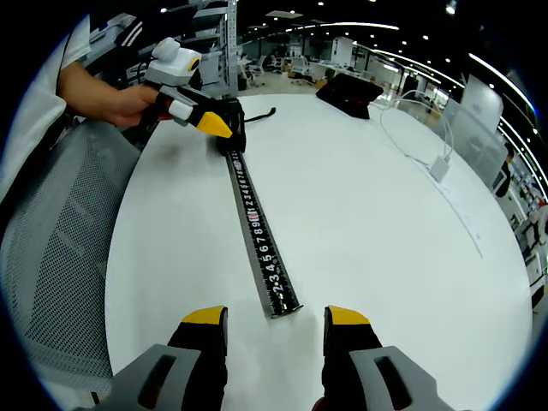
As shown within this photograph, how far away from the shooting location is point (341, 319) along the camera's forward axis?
0.084 metres

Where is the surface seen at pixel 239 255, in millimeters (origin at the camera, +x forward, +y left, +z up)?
(173, 37, -38)

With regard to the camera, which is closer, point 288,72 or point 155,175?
point 155,175

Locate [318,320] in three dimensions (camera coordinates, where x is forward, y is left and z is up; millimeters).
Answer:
(138, -36, -91)

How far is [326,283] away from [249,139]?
0.268 m

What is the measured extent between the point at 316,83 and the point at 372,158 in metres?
4.182

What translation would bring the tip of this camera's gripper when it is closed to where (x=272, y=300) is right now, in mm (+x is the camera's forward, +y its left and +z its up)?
(11, 8, -5)

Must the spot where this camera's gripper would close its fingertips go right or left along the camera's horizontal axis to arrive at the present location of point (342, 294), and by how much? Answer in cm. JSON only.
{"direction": "right", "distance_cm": 5.8}

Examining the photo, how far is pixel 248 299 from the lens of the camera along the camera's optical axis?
148mm

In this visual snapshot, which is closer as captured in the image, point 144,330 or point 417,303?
point 144,330

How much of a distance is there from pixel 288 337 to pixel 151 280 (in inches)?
5.77

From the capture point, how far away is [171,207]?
8.12 inches

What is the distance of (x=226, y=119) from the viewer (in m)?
0.235

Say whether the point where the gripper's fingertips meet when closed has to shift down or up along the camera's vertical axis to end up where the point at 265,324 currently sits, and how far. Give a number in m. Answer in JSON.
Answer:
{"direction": "down", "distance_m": 0.029}

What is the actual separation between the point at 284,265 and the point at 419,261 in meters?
0.173

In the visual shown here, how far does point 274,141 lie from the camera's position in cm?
30.4

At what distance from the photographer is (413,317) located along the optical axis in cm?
13.2

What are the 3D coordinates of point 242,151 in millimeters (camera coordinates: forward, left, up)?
(273, 55, 104)

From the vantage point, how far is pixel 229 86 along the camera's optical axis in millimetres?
890

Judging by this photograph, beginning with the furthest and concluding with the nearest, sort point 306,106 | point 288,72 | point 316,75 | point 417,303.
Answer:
point 288,72
point 316,75
point 306,106
point 417,303

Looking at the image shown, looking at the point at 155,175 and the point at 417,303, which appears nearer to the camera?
the point at 417,303

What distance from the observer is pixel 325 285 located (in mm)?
158

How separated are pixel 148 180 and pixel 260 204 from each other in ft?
0.663

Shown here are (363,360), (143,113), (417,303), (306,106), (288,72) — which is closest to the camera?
(363,360)

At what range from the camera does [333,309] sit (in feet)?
0.311

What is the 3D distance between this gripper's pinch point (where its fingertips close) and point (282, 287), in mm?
19

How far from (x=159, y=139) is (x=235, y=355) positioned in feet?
1.415
